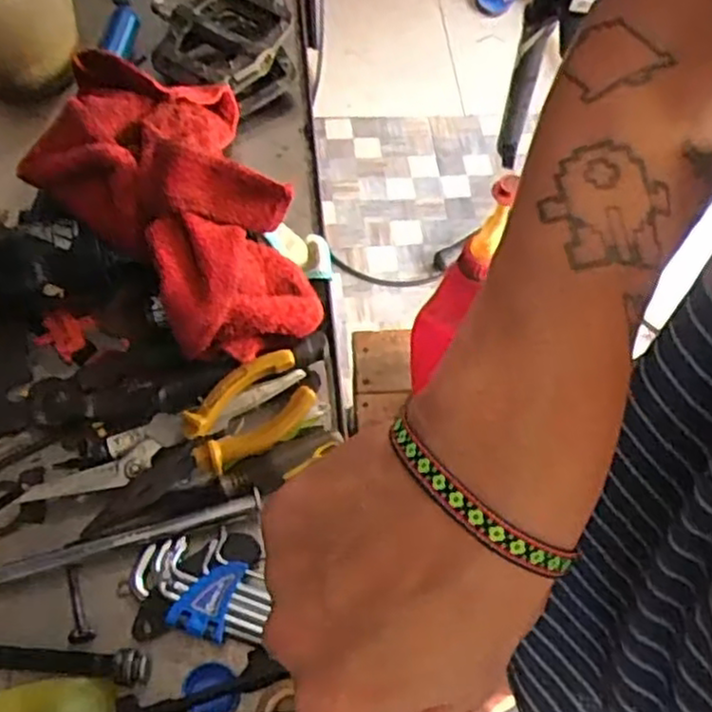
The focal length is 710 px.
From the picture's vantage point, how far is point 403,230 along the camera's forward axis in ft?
5.46

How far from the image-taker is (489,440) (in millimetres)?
200

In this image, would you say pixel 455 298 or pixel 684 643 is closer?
pixel 684 643

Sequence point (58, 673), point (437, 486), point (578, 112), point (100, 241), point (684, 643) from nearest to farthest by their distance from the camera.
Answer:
point (437, 486), point (578, 112), point (684, 643), point (58, 673), point (100, 241)

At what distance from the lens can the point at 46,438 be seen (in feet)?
1.53

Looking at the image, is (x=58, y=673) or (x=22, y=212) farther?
(x=22, y=212)

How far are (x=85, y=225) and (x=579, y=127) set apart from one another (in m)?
0.35

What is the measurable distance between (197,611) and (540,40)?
1009 millimetres

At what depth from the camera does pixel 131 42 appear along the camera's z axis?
63.4 centimetres

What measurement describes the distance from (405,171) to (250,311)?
1.40 m

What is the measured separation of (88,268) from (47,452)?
127mm

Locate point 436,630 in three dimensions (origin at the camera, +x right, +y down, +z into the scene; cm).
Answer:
(2.3, 7.9, 20.6)

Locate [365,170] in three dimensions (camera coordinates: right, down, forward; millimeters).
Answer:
(22, -448, 1727)

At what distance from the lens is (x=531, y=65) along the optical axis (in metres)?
1.20

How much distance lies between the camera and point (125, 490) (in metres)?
0.43

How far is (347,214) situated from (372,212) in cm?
6.2

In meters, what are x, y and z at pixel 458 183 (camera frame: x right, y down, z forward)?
(0.249, -0.421, 1.747)

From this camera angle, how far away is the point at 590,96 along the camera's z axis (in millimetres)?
248

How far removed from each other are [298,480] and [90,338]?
31.9 cm

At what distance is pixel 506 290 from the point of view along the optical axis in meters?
0.23

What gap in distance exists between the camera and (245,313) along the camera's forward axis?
43.7 cm

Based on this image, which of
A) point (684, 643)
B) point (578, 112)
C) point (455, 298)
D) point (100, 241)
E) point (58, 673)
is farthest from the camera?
point (455, 298)

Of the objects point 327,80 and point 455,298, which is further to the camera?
point 327,80
